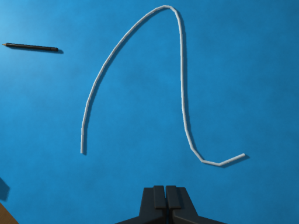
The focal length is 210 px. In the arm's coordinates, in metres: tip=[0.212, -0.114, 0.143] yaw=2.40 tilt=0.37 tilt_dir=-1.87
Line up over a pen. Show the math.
Pen: pixel (31, 46)
Where the gripper would land: (175, 160)
Gap right in the image ≈ -0.264 m
Gap up in the image ≈ 0.206 m
Image right, in the arm's axes = (cos(yaw), sin(yaw)) = (cos(2.40), sin(2.40)) = (-0.737, 0.675)
Image up, in the arm's axes = (-sin(yaw), cos(yaw)) = (-0.675, -0.737)
Move = gap right · image right + gap up · image up = -0.264 · (-0.737, 0.675) + 0.206 · (-0.675, -0.737) = (0.056, -0.330) m
Target = tip + move = (0.212, -0.114) + (0.056, -0.330) = (0.268, -0.444) m
Distance to move = √(0.056² + (-0.330)²) = 0.335 m
Lined up to begin with (within 0.02 m)? 0.335 ≥ 0.02, so no
